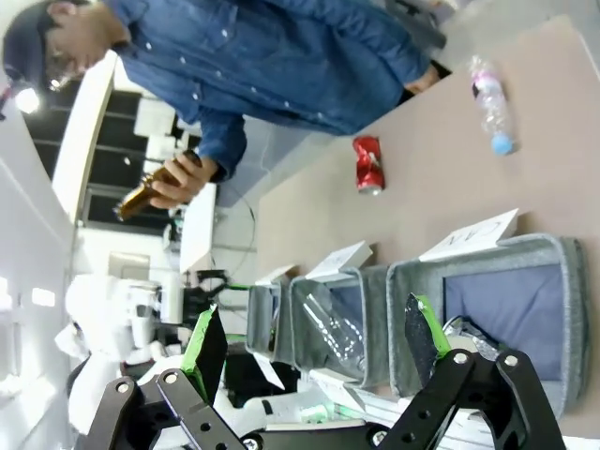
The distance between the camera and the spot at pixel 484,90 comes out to 0.424 m.
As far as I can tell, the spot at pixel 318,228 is 0.899 m from the camera.
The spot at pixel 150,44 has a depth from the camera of 0.561 m.
